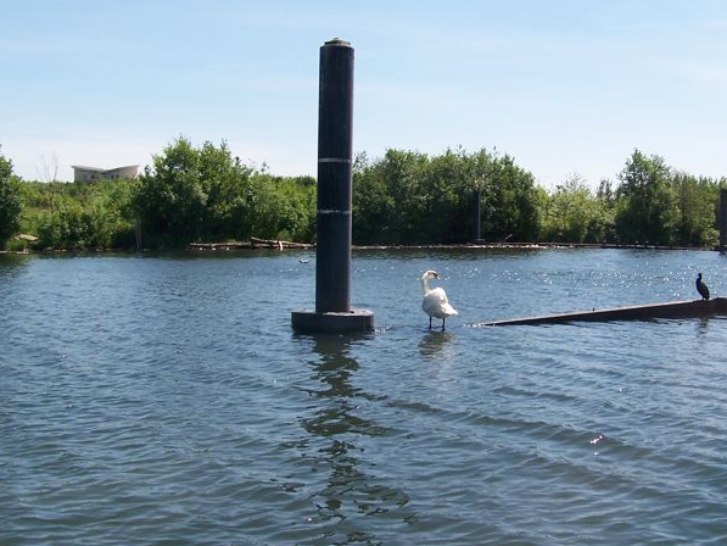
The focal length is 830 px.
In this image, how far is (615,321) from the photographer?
20.9 meters

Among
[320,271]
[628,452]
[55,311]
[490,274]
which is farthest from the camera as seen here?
[490,274]

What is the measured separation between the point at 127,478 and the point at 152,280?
3037cm

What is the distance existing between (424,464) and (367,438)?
4.21ft

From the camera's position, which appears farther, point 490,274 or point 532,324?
point 490,274

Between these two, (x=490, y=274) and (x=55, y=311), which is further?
(x=490, y=274)

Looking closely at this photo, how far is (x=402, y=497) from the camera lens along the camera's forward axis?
26.0ft

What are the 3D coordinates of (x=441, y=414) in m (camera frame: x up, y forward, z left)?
(-1.92, 11.16, -1.06)

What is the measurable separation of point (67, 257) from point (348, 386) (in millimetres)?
51214

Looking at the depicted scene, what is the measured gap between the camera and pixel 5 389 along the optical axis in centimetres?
1294

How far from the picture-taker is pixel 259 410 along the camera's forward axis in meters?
11.5

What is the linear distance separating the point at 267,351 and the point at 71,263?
127ft

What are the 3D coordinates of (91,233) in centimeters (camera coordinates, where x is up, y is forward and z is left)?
(333, 7195, 2309)

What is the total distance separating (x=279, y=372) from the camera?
14.4m

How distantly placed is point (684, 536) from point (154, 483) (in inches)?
199

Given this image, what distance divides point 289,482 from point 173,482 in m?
1.16

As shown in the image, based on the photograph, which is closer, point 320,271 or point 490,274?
point 320,271

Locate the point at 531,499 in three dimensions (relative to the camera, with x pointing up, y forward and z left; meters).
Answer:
(-2.17, 7.85, -1.61)

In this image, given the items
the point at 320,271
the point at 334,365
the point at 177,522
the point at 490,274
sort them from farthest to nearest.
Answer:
the point at 490,274 > the point at 320,271 > the point at 334,365 > the point at 177,522

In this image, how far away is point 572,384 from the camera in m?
13.0

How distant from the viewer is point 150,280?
125 ft

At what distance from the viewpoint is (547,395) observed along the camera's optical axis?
1228cm

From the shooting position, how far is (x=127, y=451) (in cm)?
946
